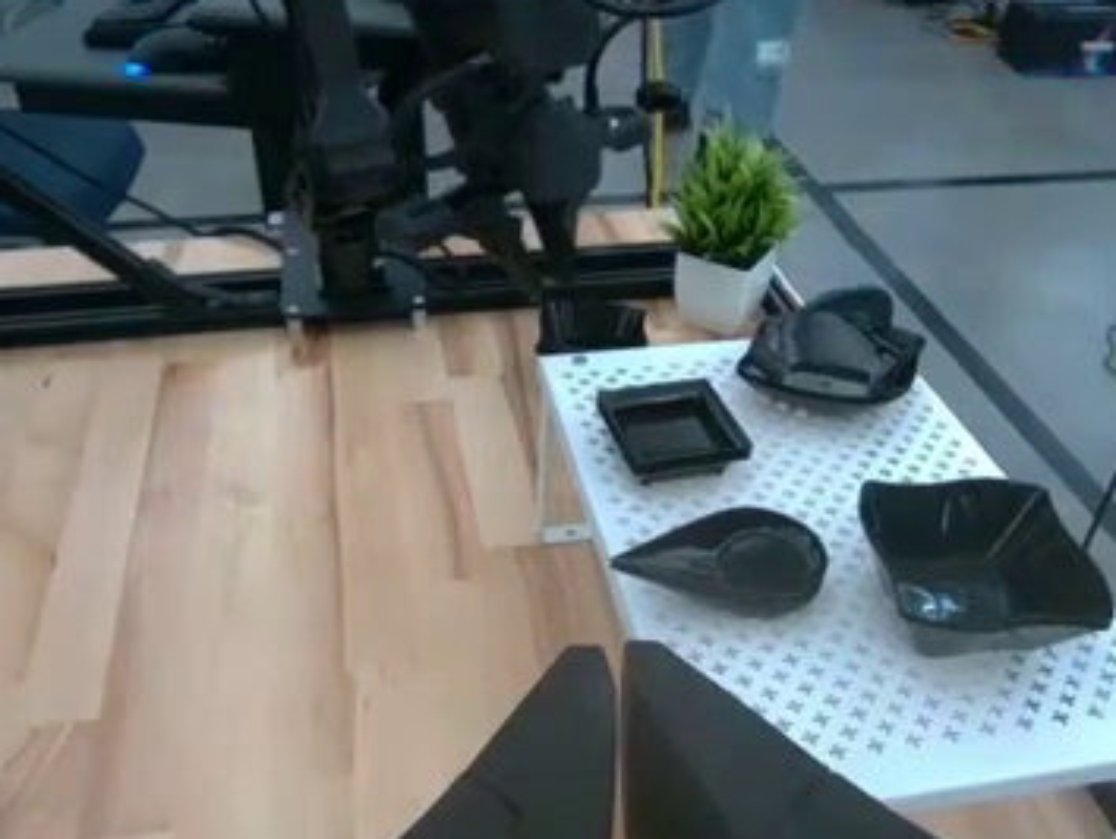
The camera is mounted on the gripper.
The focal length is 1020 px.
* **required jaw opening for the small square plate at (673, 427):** 64 mm
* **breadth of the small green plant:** 97 mm
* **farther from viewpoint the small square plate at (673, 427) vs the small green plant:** the small green plant
